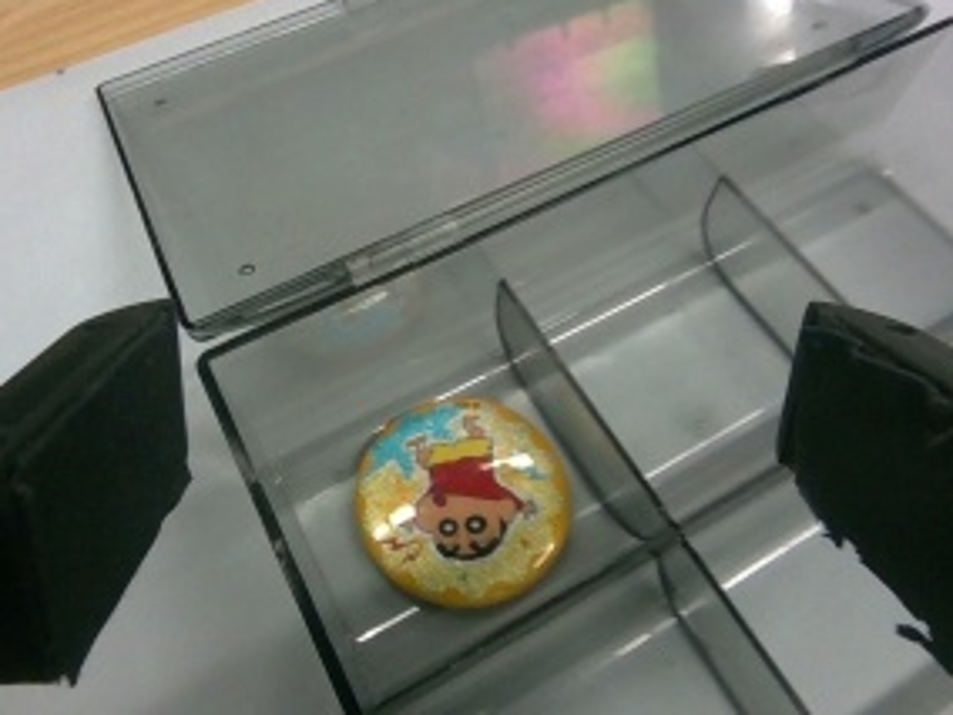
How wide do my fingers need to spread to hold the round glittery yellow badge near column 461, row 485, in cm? 4.3 centimeters
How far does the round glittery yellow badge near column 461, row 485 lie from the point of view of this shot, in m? 0.150 meters
